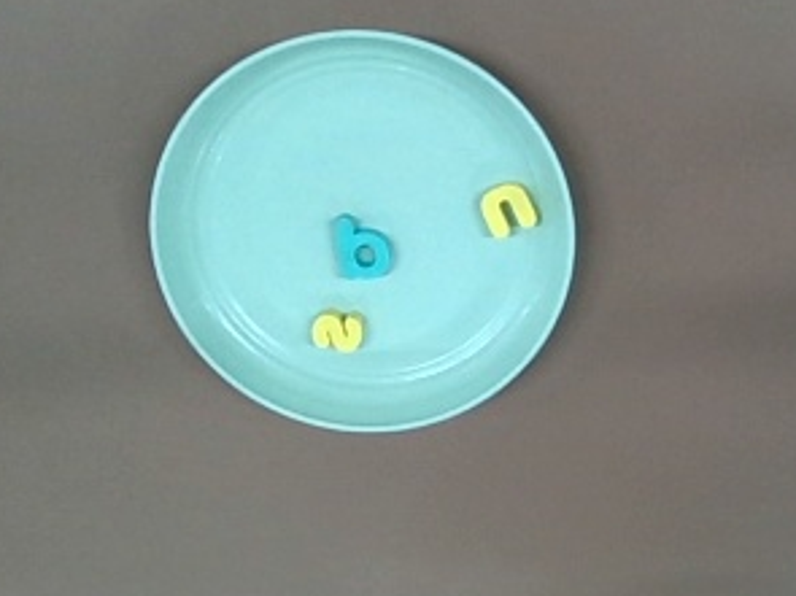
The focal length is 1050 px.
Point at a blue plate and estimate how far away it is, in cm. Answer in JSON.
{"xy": [365, 235], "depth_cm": 50.8}
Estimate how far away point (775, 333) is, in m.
0.538
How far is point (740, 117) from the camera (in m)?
0.500
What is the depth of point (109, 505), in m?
0.567
